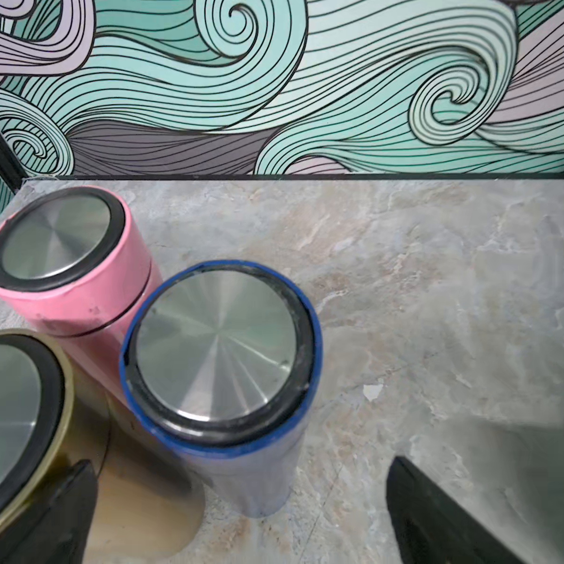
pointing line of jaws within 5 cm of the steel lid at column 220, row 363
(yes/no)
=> Yes.
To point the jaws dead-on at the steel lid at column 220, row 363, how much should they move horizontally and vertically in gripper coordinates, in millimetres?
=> 6 mm left, then 28 mm up.
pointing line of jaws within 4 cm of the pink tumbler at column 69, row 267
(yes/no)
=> No.
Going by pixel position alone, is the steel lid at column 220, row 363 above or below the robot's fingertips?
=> Above.
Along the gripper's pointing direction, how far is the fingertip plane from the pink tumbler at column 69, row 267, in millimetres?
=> 51 mm forward.
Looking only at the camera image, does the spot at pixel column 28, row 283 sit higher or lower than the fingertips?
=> Higher.
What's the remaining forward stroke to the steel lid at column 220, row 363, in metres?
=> 0.011 m forward.
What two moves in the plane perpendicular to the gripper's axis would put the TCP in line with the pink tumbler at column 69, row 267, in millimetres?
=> 67 mm left, then 39 mm up.
